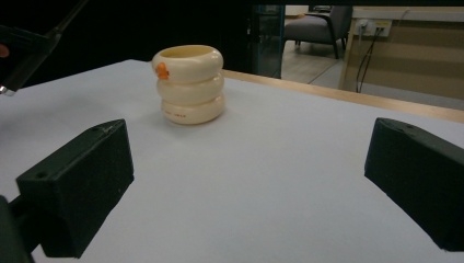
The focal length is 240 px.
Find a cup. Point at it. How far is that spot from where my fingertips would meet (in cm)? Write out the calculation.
Where the fingertips would meet: pixel (250, 145), depth ~ 11.2 cm
Cup: pixel (190, 84), depth ~ 32.7 cm
Forward = object depth - fingertip depth = 32.7 - 11.2 = 21.5 cm
Right of the fingertips ~ -6.5 cm
Down from the fingertips ~ -7.0 cm
Straight-line distance = sqrt(forward**2 + right**2 + down**2) = sqrt(21.5**2 + (-6.5)**2 + (-7.0)**2) = 23.5 cm
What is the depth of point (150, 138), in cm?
33.5
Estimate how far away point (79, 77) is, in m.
0.59
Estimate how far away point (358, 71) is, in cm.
141.0
